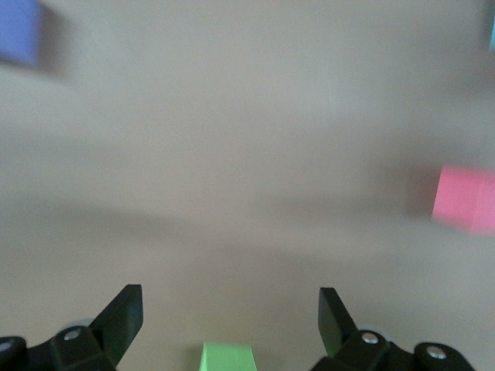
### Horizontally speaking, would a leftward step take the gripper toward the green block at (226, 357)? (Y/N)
Y

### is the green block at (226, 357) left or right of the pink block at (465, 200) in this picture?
left

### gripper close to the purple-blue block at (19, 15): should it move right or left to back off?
right

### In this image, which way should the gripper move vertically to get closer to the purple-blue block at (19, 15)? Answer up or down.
up

